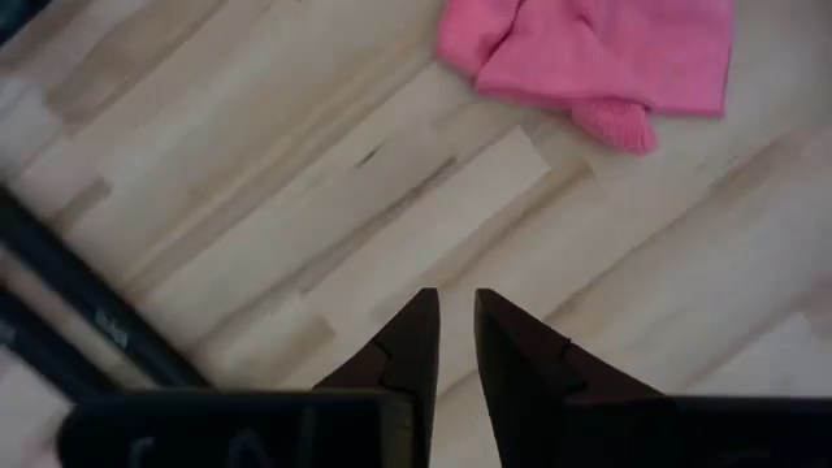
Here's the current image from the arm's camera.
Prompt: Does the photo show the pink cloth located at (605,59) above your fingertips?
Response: Yes.

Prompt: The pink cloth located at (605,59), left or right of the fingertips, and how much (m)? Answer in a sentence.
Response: The left/right displacement of the pink cloth located at (605,59) relative to the tool tip is 0.109 metres to the right.

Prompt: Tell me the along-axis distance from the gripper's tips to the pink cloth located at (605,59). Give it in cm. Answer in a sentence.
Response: Moving straight along its axis, the tool tip reaches the level of the pink cloth located at (605,59) after 19.6 centimetres.

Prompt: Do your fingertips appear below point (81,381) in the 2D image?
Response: No.

